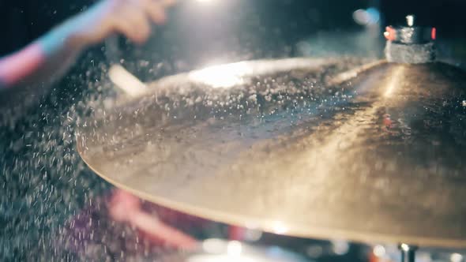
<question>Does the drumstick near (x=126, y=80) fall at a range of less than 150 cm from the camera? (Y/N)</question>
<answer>Y</answer>
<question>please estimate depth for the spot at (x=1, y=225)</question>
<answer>80.1 cm</answer>
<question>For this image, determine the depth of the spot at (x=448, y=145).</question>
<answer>53.5 cm</answer>
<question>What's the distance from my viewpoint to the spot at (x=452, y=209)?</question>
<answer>48.0 cm</answer>
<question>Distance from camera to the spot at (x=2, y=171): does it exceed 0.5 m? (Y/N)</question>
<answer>Y</answer>
